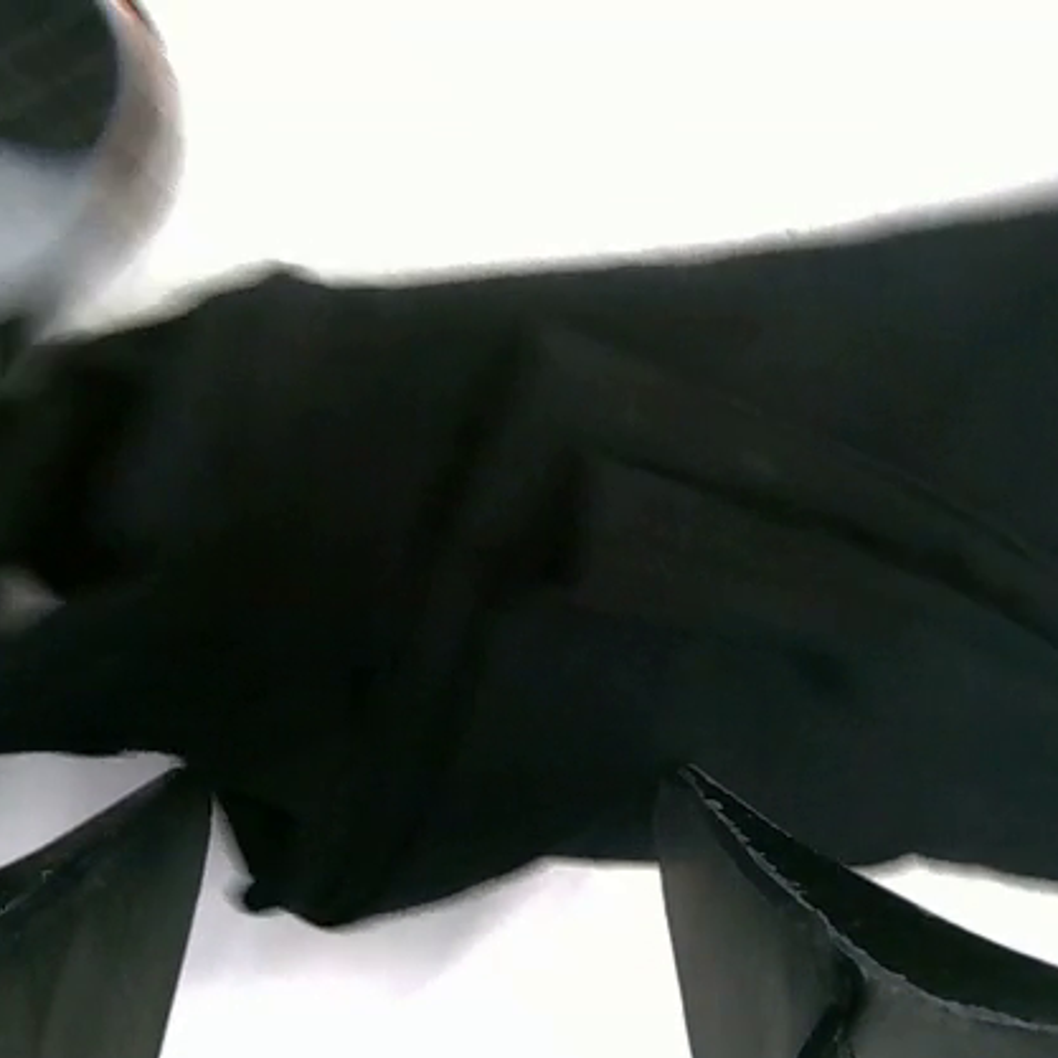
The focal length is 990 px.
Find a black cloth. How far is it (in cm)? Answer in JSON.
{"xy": [886, 531], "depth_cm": 15.5}
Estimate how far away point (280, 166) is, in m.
0.124
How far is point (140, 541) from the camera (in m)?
0.133
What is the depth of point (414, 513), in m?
0.142
